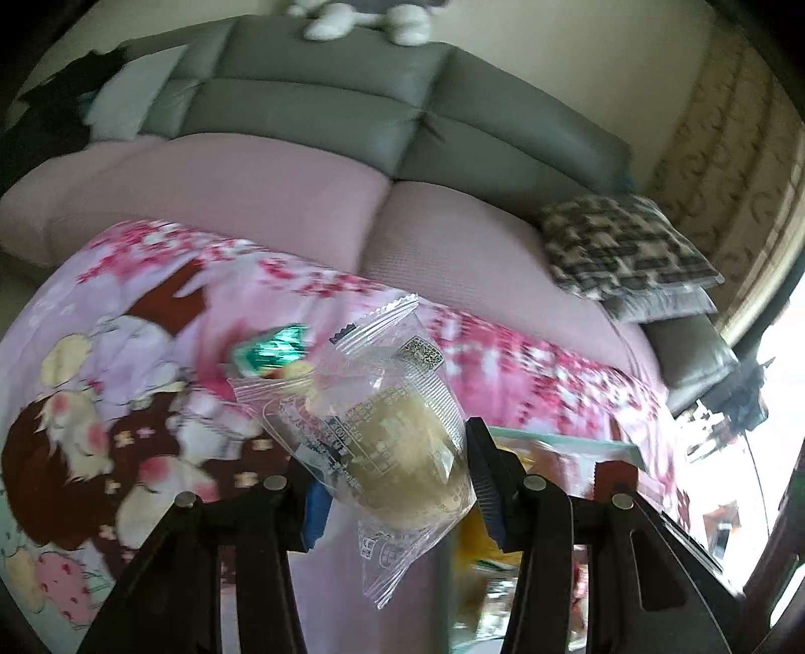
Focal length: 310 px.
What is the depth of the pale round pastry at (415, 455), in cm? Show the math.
True size ≈ 3.6 cm
Edges: (359, 484), (450, 437)
Apparent size = √((450 − 359)² + (484 − 437)²) = 102 px
Depth = focal length × true size / apparent size = 310 × 3.6 / 102 = 10.9 cm
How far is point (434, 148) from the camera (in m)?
0.76
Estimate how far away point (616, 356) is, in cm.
50.1
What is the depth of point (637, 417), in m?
0.40
